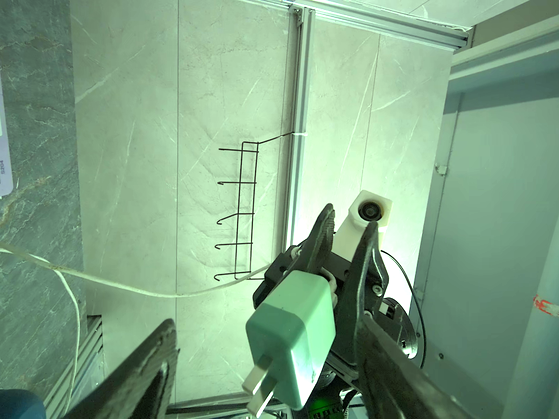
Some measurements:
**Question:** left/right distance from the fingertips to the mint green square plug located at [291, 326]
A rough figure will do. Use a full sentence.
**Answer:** Measured sideways from the fingers, the position of the mint green square plug located at [291, 326] is 0.01 meters to the right.

